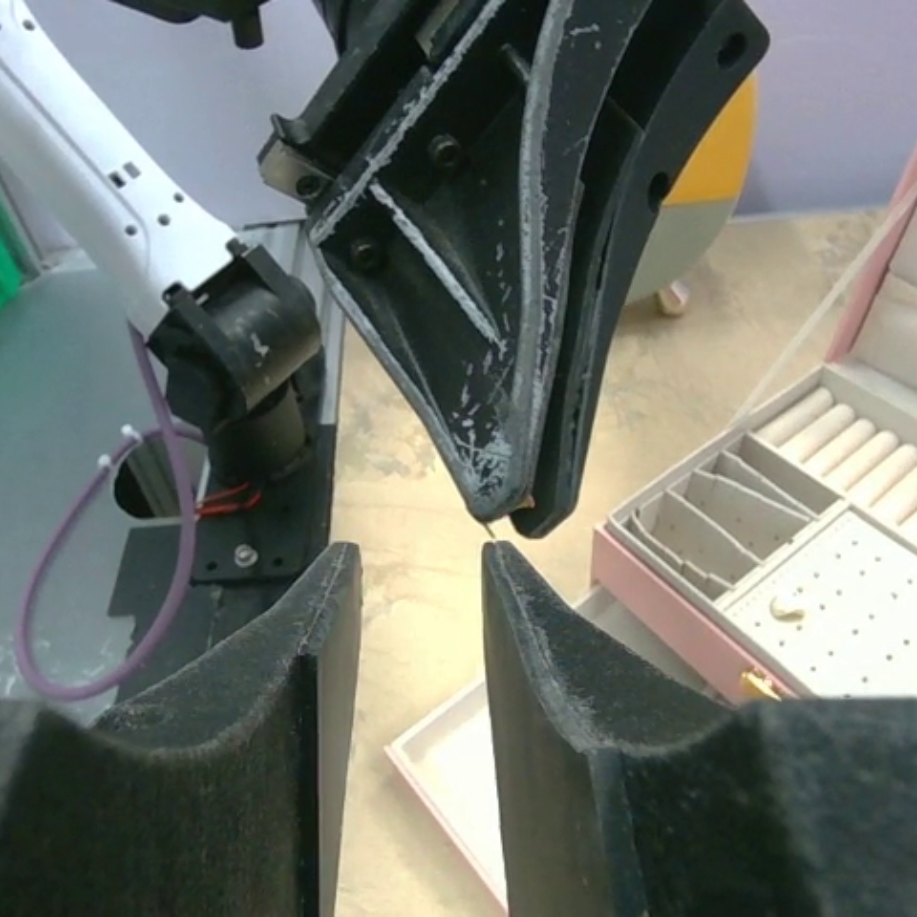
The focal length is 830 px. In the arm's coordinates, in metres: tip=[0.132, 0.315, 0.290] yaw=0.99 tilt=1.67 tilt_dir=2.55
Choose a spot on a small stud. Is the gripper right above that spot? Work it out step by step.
Small stud: at (788, 606)
Where the gripper would land: below the image
Gap right in the image ~ 0.136 m
Gap up in the image ~ 0.117 m
Image right, in the arm's axes = (cos(yaw), sin(yaw)) = (cos(0.99), sin(0.99)) = (0.549, 0.836)
Image up, in the arm's axes = (-sin(yaw), cos(yaw)) = (-0.836, 0.549)
Move = gap right * image right + gap up * image up = 0.136 * (0.549, 0.836) + 0.117 * (-0.836, 0.549) = (-0.023, 0.178) m
Goal = tip + move = (0.132, 0.315) + (-0.023, 0.178) = (0.109, 0.493) m
Distance to move = sqrt((-0.023)**2 + 0.178**2) = 0.179 m
Lined up (within 0.02 m)? 0.179 >= 0.02, so no
